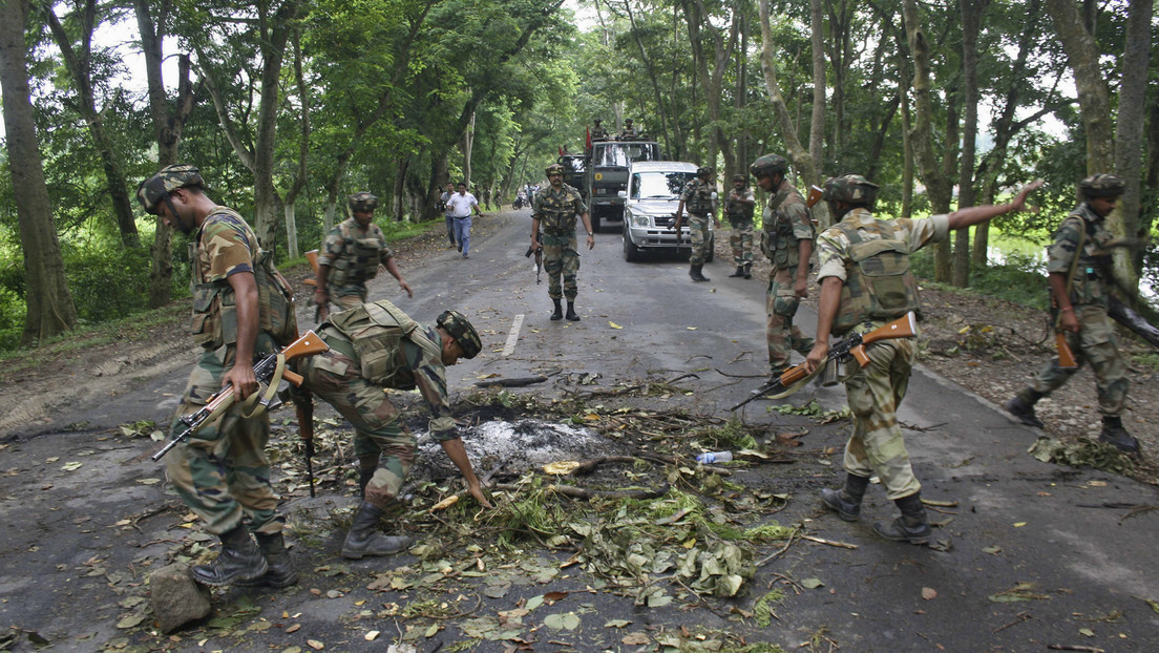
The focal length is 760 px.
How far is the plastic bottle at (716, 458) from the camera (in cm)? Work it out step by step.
Endpoints: (696, 459), (732, 456)
Physical span: about 25.3 cm
Span in the image = sqrt((732 - 696)^2 + (459 - 456)^2) = 36 px
Depth = focal length * physical span / span in the image = 760 * 25.3 / 36 = 534.1 cm
